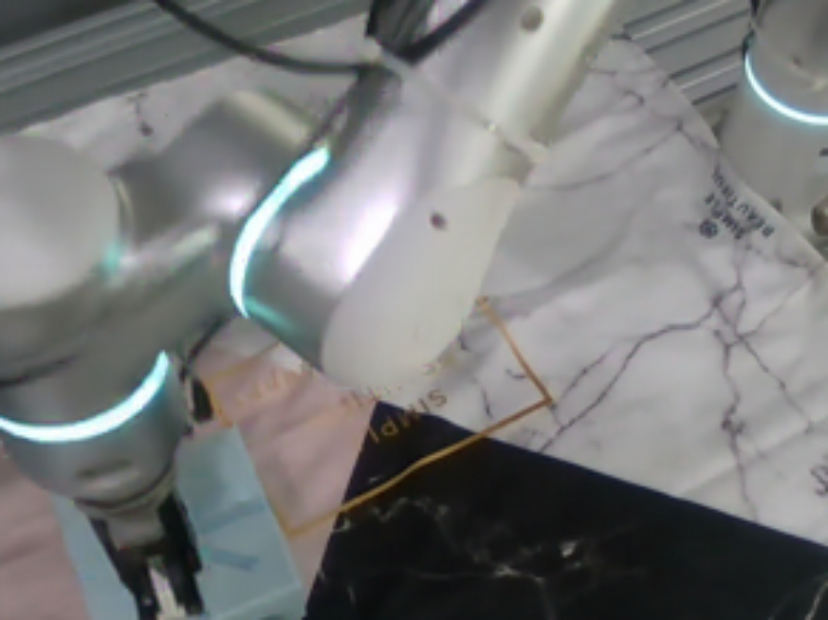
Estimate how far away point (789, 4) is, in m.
1.012
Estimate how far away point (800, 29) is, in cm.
101.5
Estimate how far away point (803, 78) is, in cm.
104.8
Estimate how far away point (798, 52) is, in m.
1.032
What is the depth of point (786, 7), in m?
1.016
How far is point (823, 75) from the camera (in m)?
1.038
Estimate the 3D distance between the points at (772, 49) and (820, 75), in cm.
4.5
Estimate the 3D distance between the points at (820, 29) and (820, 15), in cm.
1.2
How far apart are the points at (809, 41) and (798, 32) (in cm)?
1.1
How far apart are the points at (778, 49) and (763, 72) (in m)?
0.033
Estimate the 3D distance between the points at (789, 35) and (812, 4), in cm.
3.7
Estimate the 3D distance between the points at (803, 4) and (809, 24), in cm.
1.6
